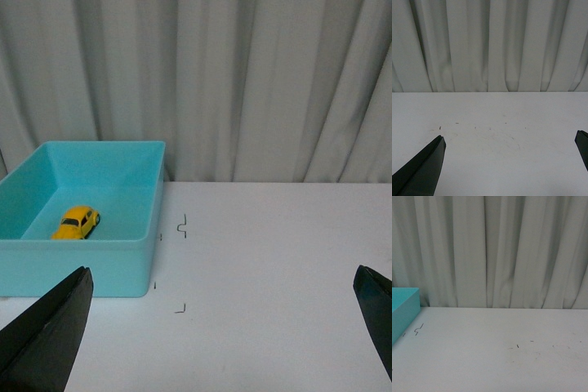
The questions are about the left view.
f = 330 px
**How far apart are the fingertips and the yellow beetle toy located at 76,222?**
428mm

